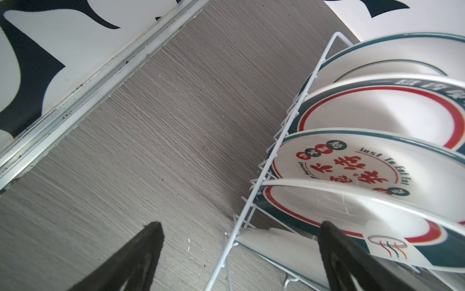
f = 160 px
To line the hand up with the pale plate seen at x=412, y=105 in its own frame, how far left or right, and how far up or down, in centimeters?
15.4cm to the right and 4.9cm up
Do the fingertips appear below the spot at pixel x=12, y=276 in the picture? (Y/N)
N
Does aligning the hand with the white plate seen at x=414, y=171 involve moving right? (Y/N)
Y
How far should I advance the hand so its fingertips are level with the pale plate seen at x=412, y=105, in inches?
3.0in
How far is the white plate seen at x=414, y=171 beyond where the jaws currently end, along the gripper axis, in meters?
0.046m
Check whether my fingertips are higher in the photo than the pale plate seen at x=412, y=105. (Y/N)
N
